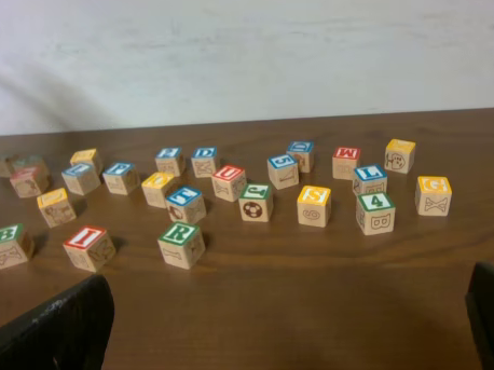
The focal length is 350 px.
Query: What's the sideways correction so the jaws line up with the block at pixel (x=181, y=242), in inches?
Result: Left: 3.7 inches
Query: you're the gripper. is the cube at pixel (x=9, y=245) less than 30 inches from your fingertips? (Y/N)
Result: Y
Query: Checking: how far is the block at pixel (x=181, y=242) from my camera right now, in inches?
Result: 12.6 inches
